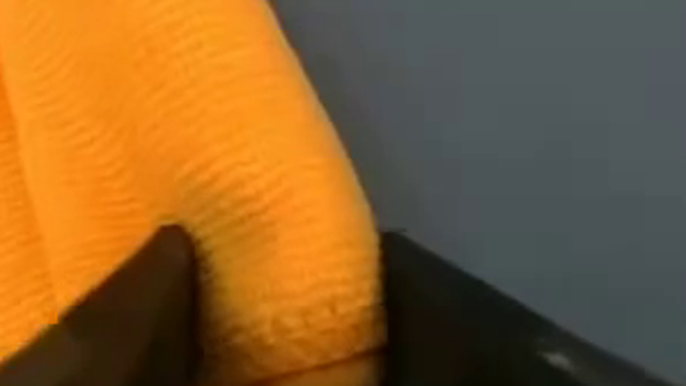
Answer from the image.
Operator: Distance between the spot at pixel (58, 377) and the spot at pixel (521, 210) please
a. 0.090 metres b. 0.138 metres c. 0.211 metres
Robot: a
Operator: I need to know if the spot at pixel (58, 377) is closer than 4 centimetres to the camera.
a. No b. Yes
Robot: a
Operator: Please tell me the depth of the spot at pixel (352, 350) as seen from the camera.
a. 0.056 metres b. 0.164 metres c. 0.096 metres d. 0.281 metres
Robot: c
